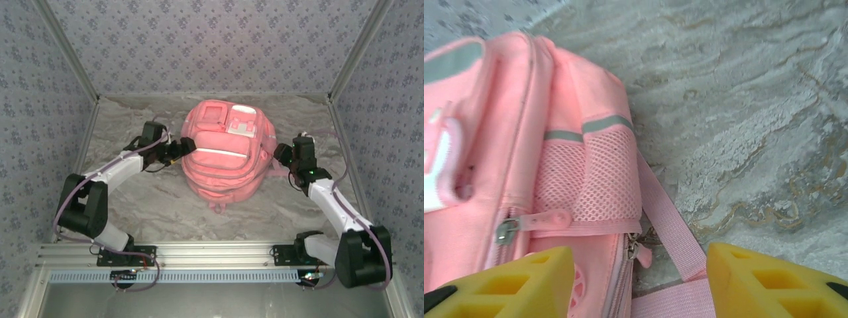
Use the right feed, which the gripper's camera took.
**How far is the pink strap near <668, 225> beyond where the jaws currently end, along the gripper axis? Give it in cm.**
Approximately 10.8 cm.

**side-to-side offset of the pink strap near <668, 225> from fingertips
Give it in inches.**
1.1 in right, approximately.

